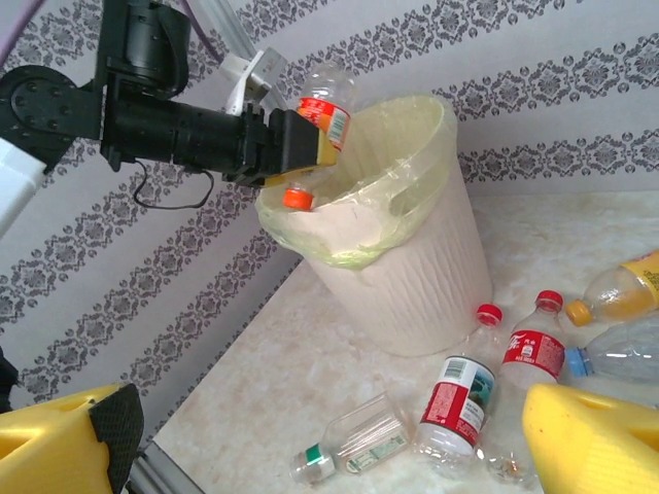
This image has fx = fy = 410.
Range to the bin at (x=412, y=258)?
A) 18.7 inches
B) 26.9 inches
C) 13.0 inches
A
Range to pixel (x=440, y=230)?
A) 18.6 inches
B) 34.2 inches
A
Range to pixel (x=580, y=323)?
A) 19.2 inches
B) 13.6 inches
A
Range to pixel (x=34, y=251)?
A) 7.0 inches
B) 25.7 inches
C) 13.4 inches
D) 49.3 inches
B
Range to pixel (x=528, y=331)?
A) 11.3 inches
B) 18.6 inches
B
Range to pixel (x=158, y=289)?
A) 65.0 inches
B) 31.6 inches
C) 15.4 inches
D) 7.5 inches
B
